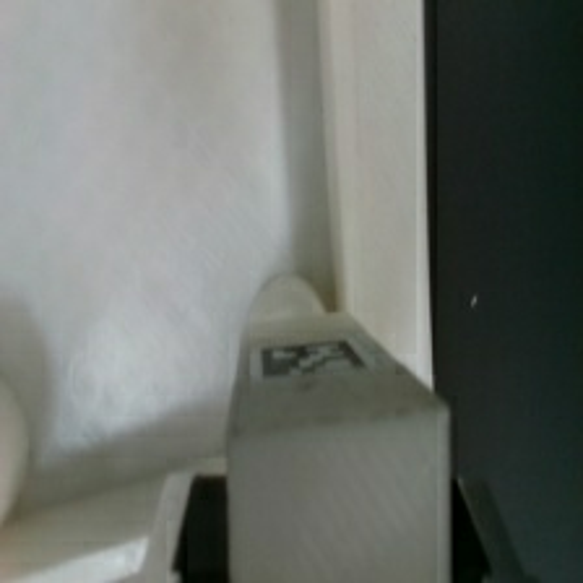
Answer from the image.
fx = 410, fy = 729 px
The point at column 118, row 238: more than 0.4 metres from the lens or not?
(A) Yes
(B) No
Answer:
B
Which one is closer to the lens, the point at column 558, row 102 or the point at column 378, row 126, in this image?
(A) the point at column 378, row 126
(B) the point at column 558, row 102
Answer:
A
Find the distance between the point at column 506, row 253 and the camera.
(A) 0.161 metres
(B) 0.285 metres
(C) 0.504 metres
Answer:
A
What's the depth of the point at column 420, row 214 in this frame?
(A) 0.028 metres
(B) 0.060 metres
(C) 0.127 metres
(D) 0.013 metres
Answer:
C
